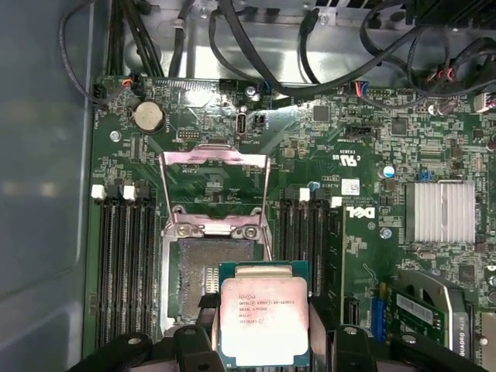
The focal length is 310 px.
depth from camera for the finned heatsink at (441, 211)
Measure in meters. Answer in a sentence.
Seen from the camera, the finned heatsink at (441, 211) lies at a depth of 0.215 m.
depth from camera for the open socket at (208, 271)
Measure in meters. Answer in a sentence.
Seen from the camera, the open socket at (208, 271) lies at a depth of 0.212 m.
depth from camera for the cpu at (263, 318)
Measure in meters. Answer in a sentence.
Seen from the camera, the cpu at (263, 318) lies at a depth of 0.145 m.
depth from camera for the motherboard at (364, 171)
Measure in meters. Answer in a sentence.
Seen from the camera, the motherboard at (364, 171) lies at a depth of 0.223 m.
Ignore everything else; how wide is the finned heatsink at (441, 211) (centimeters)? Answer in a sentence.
Measured across, the finned heatsink at (441, 211) comes to 4.8 cm.
